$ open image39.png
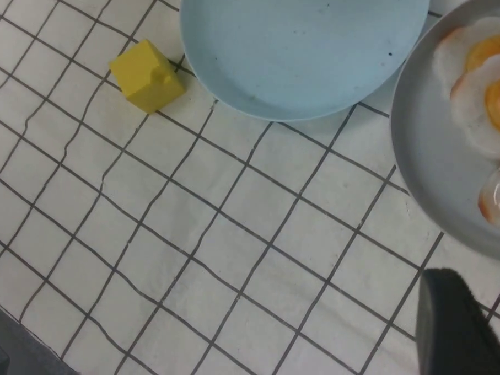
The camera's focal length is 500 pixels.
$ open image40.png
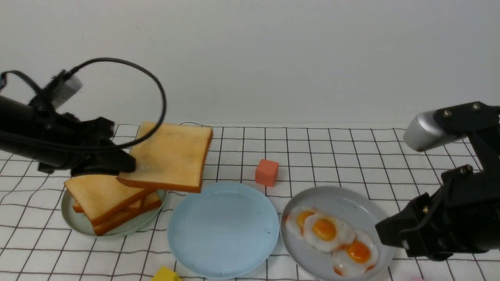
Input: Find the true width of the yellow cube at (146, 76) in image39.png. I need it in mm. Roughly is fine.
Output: Approx. 42 mm.
